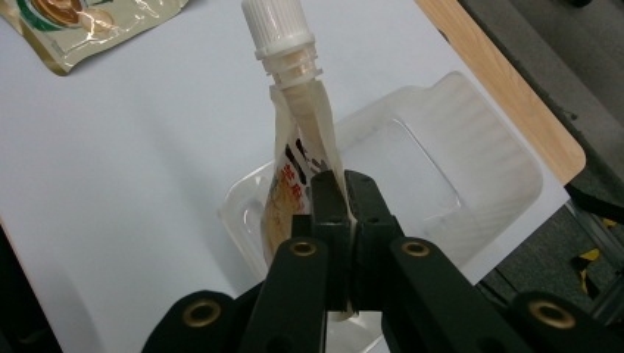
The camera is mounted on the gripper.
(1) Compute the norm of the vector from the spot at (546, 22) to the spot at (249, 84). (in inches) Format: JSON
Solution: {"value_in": 63.1}
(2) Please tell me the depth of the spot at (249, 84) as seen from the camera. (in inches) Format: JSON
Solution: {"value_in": 13.2}
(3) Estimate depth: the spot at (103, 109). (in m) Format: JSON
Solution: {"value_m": 0.299}
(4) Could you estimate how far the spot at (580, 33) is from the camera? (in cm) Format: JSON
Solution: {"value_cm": 139.0}
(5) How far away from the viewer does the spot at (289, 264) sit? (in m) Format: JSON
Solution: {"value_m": 0.066}
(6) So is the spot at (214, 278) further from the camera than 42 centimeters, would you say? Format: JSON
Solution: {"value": false}
